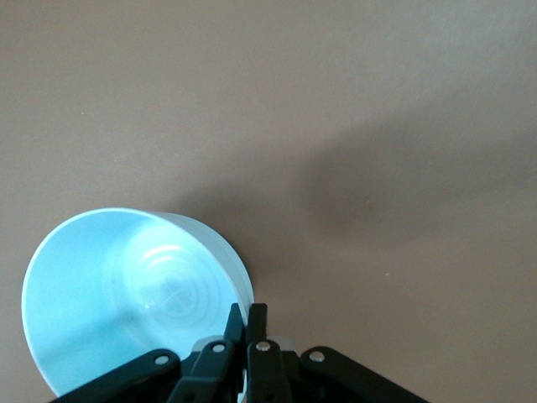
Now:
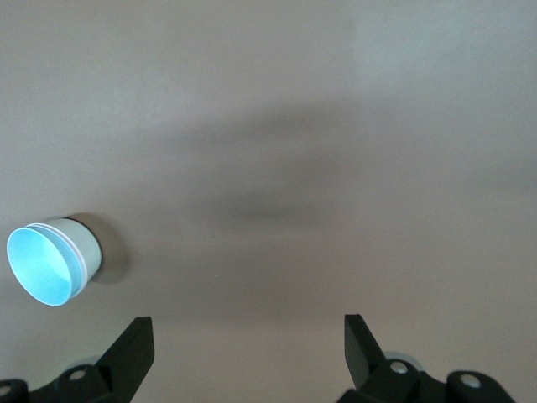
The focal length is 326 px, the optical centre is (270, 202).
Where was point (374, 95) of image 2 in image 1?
out of view
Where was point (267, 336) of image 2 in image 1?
[464, 352]
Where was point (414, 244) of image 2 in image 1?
out of view
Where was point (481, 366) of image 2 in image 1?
out of view
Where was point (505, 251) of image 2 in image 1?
out of view
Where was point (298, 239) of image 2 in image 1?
[508, 203]
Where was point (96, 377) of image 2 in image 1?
on the gripper
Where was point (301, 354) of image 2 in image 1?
[521, 371]
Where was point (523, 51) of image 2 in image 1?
out of view
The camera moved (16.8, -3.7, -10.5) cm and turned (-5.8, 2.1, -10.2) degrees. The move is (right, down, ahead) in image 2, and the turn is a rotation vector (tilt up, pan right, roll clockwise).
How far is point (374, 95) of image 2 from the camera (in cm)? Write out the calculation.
In image 1: out of view, so can't triangulate
Depth ≈ 32.5 cm
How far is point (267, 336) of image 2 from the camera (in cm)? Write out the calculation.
In image 1: (464, 352)
Lens distortion: small
Without the rotation = (464, 352) rotated by (5.8, -2.1, 10.2) degrees = (415, 340)
Shift in x = 415 - 267 = 148 px
Pixels from centre = 415 - 270 = 145 px
Depth = (focal length × move right - pixels from centre × move ahead) / shift = (326 × 16.8 - 145 × (-10.5)) / 148 = (5476.8 - (-1522.5)) / 148 = 6999.3 / 148 = 47.3 cm
